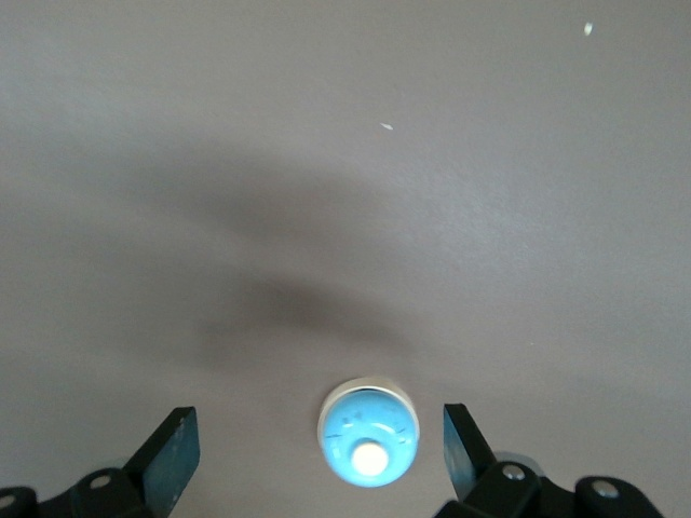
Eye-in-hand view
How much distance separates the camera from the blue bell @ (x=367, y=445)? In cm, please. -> 23.7 centimeters.
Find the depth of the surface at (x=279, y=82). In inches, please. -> Looks like 9.8 inches.
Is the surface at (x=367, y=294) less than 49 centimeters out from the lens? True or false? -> True
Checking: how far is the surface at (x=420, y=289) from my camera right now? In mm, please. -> It's roughly 262 millimeters from the lens.
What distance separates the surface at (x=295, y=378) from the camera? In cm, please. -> It's 27.2 centimeters away.
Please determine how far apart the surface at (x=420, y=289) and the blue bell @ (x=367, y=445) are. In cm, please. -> Close to 9.7 centimeters.
